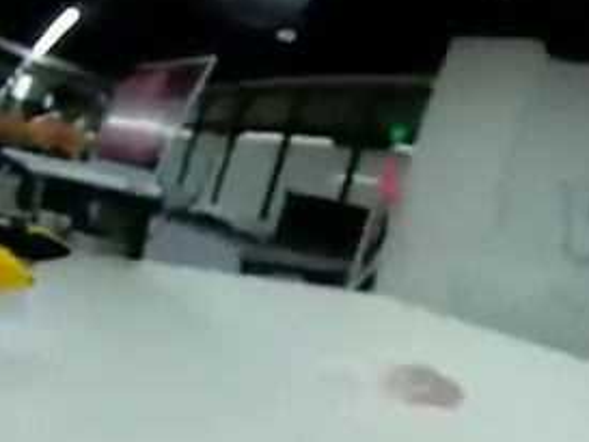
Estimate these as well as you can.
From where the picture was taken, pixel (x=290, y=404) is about 0.35 m away.
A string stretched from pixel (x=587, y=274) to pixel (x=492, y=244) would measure 0.67 m.
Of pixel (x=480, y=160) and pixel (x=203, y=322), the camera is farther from pixel (x=480, y=160).
